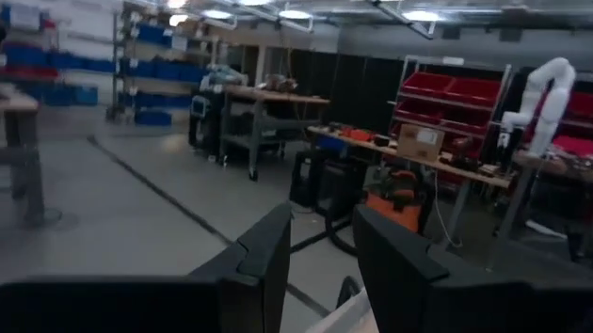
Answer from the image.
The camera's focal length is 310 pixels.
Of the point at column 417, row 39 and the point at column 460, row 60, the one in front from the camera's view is the point at column 460, row 60.
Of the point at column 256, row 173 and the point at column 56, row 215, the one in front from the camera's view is the point at column 56, row 215.
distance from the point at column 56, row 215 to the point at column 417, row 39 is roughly 5.29 meters
